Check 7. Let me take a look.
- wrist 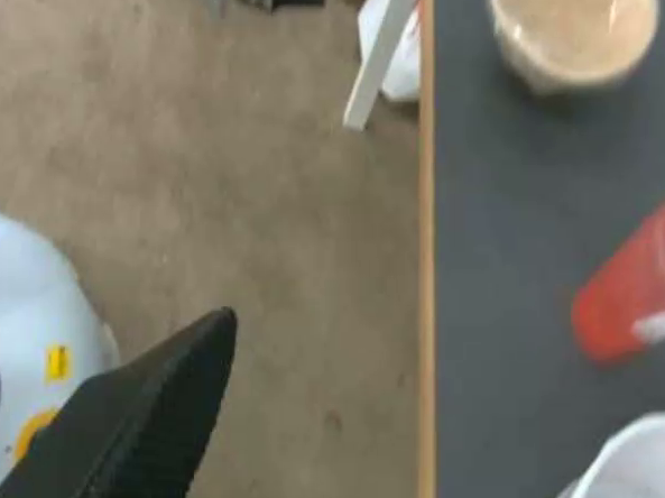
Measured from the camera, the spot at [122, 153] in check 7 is 1.31m away.
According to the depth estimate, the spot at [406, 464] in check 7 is 1.20m from the camera.
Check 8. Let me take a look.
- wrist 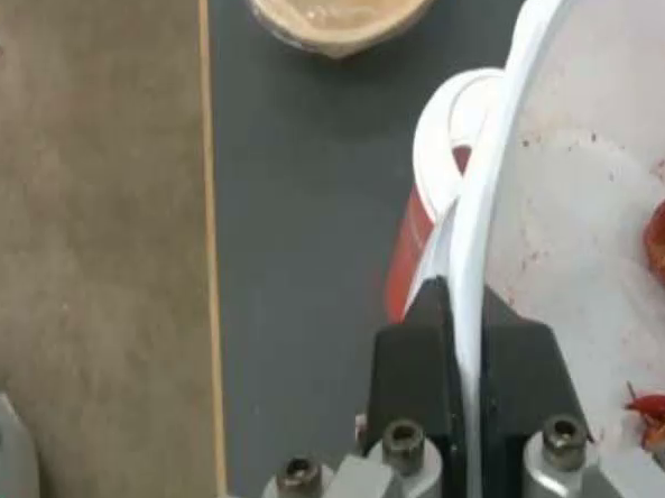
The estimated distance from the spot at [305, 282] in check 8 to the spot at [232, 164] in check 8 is 0.10m.
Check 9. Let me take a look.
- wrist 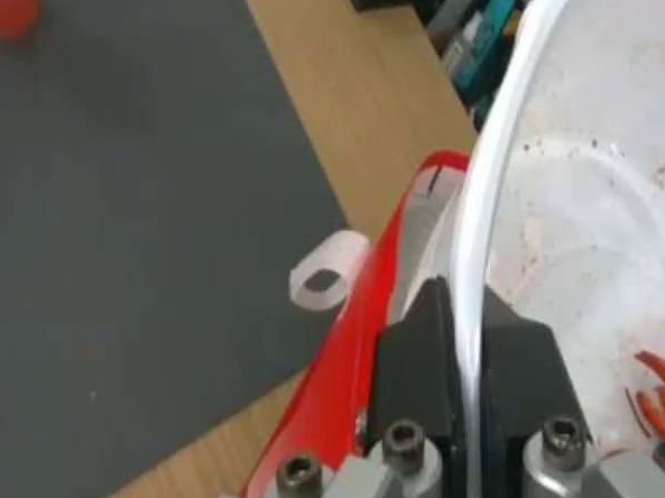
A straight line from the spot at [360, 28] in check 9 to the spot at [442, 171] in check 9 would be 0.50m long.
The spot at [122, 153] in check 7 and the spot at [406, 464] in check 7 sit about 0.83m from each other.
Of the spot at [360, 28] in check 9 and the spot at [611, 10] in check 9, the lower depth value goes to the spot at [611, 10] in check 9.
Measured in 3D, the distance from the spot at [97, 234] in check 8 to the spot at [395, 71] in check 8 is 0.95m.
